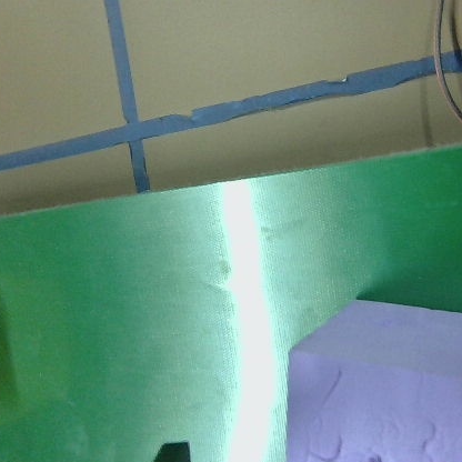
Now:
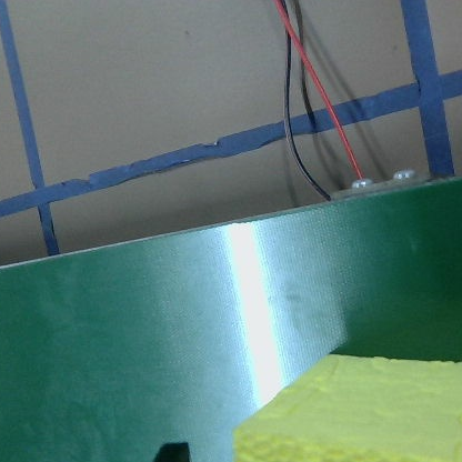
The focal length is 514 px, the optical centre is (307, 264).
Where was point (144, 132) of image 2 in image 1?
[261, 66]
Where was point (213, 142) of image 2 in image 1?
[341, 79]
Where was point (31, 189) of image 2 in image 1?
[122, 124]
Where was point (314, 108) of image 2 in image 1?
out of view
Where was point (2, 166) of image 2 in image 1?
[89, 98]
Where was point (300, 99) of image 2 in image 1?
[447, 35]
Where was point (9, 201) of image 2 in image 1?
[95, 136]
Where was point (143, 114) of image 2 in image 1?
[261, 47]
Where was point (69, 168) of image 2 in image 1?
[169, 102]
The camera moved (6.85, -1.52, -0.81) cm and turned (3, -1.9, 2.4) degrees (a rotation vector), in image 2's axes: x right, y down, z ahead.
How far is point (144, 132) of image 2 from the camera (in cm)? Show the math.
In image 1: (261, 66)
Lens distortion: small
Corrected for the turn = (261, 66) rotated by (-3, 1.9, -2.4) degrees = (271, 98)
Parallax in x = 271 - 144 = 127 px
Pixels from centre = 271 - 307 = -36 px
Depth = (focal length × move right - pixels from centre × move ahead) / parallax = (514 × 6.85 - (-36) × (-0.81)) / 127 = (3520.9 - 29.16) / 127 = 3491.74 / 127 = 27.5 cm
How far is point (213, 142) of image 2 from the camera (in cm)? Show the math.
In image 1: (341, 79)
Lens distortion: small
Corrected for the turn = (341, 79) rotated by (-3, 1.9, -2.4) degrees = (350, 107)
Parallax in x = 350 - 213 = 137 px
Pixels from centre = 350 - 307 = 43 px
Depth = (focal length × move right - pixels from centre × move ahead) / parallax = (514 × 6.85 - 43 × (-0.81)) / 137 = (3520.9 - (-34.83)) / 137 = 3555.73 / 137 = 26.0 cm
